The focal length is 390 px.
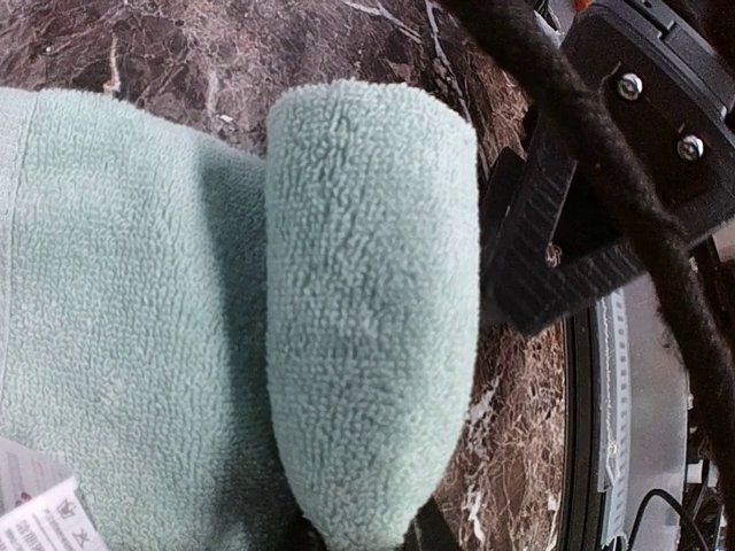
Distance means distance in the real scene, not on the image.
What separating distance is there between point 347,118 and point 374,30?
0.443 feet

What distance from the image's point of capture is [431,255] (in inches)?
2.58

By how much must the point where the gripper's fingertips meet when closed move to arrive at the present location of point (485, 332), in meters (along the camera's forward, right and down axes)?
(0.070, 0.052, -0.030)

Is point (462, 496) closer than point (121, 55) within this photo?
No

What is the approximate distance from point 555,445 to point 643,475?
0.21 meters

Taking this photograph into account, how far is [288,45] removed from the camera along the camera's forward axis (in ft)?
0.43

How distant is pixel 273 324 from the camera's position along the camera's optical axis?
72 mm

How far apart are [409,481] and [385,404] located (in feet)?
0.06

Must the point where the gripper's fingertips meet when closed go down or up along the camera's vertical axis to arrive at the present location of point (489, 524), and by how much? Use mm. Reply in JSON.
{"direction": "down", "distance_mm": 55}

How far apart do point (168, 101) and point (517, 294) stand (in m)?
0.11

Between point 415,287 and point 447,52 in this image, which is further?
point 447,52

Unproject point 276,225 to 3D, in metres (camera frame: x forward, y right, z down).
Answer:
(0.070, -0.015, -0.009)

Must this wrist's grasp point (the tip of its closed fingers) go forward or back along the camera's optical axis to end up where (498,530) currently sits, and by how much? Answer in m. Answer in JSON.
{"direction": "forward", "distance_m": 0.054}

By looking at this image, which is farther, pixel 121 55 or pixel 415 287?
pixel 121 55

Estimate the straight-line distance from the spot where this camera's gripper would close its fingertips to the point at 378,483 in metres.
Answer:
0.03

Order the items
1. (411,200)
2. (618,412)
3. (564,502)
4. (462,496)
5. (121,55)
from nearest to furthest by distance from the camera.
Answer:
(411,200) < (121,55) < (462,496) < (564,502) < (618,412)

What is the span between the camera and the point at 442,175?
2.62 inches

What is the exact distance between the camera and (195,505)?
0.07 metres

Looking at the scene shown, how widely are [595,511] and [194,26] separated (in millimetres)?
350

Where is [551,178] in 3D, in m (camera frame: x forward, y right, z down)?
(0.082, 0.045, -0.023)

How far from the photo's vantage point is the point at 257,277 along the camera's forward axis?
7.9 centimetres

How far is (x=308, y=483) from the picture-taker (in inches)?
2.65

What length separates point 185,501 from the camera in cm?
6.8

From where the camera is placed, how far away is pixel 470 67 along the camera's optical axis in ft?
0.69

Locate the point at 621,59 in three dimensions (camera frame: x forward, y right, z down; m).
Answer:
(0.072, 0.066, -0.054)

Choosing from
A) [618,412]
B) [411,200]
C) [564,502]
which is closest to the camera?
[411,200]
